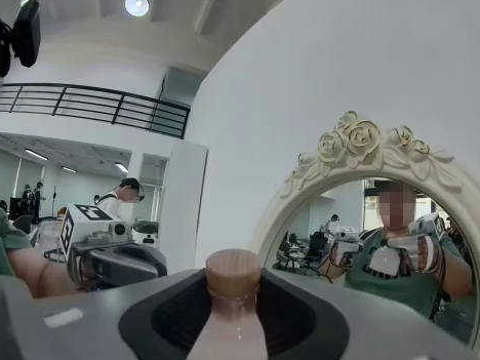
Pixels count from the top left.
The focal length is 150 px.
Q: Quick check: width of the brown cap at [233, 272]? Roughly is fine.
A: roughly 3 centimeters
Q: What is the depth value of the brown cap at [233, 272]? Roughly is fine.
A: Depth: 9 centimeters.
